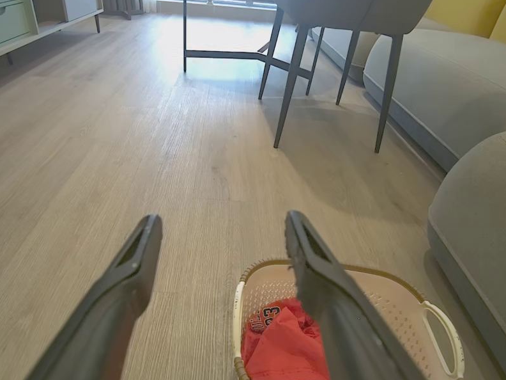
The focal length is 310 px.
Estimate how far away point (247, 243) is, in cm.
77.9
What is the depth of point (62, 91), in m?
1.468
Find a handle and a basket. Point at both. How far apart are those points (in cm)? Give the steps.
Handle: at (455, 373), depth ≈ 39.4 cm
Basket: at (266, 286), depth ≈ 54.5 cm
Gap across the image ≈ 24.1 cm
Depth gap = 54.5 − 39.4 = 15.1 cm
Straight-line distance = √(gap across the image² + depth gap²) = √(24.1² + 15.1²) = 28.4 cm
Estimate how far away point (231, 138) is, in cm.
121.9
